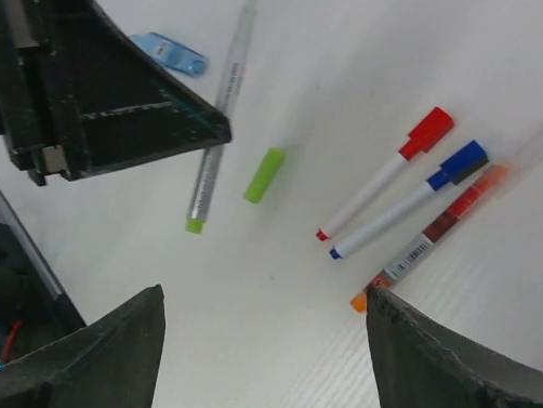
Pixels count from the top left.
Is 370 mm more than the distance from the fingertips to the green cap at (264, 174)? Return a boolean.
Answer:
true
